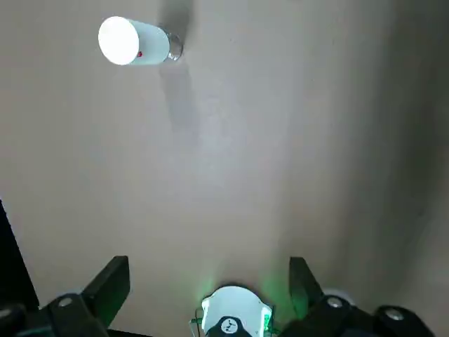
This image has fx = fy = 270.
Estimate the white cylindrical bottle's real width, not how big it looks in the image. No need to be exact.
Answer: 58 mm
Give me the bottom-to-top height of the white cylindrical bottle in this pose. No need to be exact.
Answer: 180 mm
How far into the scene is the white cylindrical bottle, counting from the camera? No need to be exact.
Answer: 360 mm
